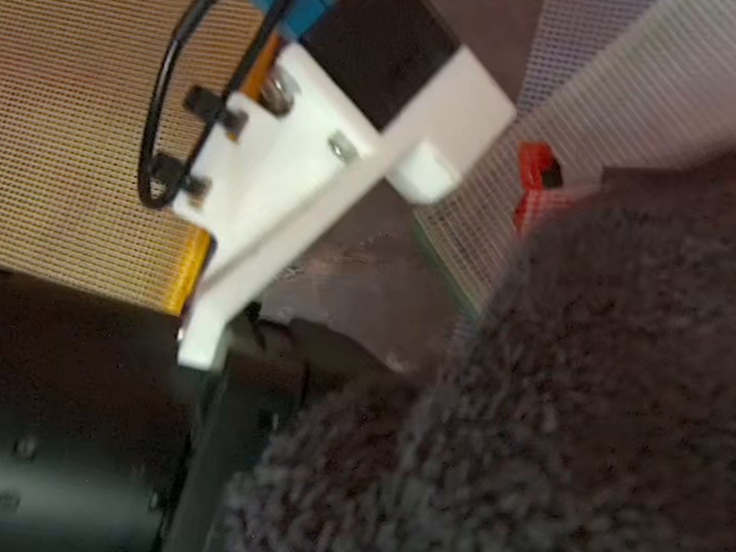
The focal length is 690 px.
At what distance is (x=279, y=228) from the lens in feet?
0.528

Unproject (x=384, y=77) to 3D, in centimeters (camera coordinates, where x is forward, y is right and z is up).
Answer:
(16.2, 0.5, 4.2)

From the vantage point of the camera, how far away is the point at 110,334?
0.535ft

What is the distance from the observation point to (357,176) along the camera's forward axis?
0.160 metres

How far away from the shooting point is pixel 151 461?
149 mm

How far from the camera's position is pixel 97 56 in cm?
39.7

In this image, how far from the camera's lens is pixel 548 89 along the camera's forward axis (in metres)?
0.283

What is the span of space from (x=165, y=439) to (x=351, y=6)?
9.4cm

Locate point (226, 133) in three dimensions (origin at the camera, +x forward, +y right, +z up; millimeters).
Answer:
(171, -29, 30)

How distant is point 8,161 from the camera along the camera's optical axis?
1.341ft

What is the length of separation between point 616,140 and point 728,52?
0.179 feet

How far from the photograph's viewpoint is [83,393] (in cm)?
15.3
